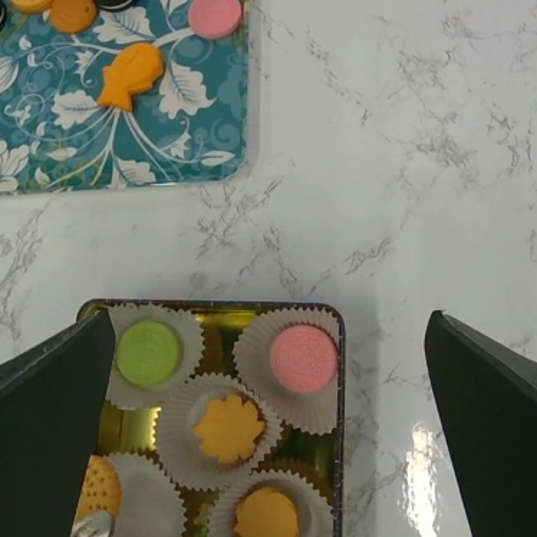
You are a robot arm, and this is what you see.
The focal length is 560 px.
Operator: Picture-wise, does getting the green cookie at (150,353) to the tray at (3,119) require moving it down or up?
Robot: Up.
Operator: right or left: where does the tray at (3,119) have to go to get to the green cookie?
Robot: Right.
Operator: Moving 10 in along the pointing direction, do the gripper's fingertips overshoot the green cookie?
Robot: Yes.
